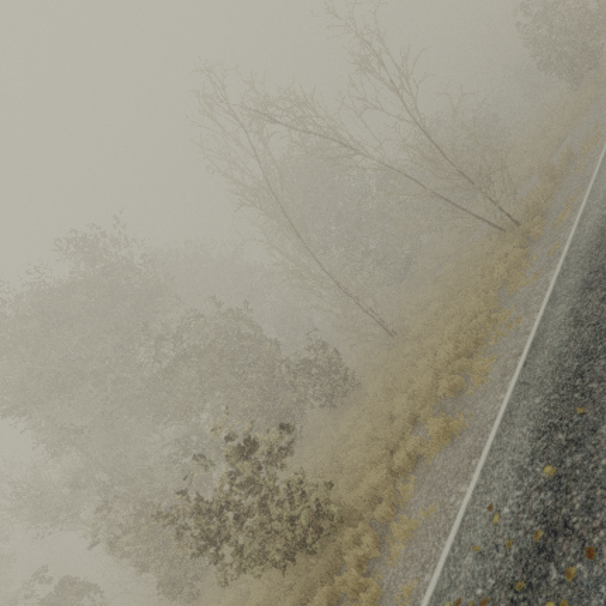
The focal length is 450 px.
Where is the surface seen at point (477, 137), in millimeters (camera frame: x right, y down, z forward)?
(5427, -5113, 13549)

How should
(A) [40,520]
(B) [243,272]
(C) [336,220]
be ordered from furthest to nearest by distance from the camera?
(B) [243,272], (C) [336,220], (A) [40,520]

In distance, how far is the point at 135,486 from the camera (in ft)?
62.3

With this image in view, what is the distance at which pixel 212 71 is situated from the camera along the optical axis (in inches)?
584

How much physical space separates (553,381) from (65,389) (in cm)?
1648

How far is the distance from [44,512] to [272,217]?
14207mm

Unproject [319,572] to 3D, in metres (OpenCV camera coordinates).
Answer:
(0.35, 5.30, 8.69)

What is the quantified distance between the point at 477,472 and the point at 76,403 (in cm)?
1536

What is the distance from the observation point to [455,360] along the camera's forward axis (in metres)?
11.0

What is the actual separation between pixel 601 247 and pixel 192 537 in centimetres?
990

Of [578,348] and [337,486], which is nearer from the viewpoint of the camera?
[578,348]

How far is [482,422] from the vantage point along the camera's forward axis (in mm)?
8008

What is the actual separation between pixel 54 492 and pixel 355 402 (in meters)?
12.5

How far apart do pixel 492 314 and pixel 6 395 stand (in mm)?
17688

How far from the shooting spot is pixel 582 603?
3627 millimetres

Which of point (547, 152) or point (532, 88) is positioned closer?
point (547, 152)

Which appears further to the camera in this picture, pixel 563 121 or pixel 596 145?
pixel 563 121

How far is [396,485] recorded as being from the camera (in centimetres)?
871

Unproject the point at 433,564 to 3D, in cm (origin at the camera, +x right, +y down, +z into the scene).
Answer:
(191, 381, 626)

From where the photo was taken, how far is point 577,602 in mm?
3681

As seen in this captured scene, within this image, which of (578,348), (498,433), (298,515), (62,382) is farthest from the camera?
(62,382)

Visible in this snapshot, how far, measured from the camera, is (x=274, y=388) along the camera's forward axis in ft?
64.7

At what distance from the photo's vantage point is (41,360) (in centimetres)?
1898
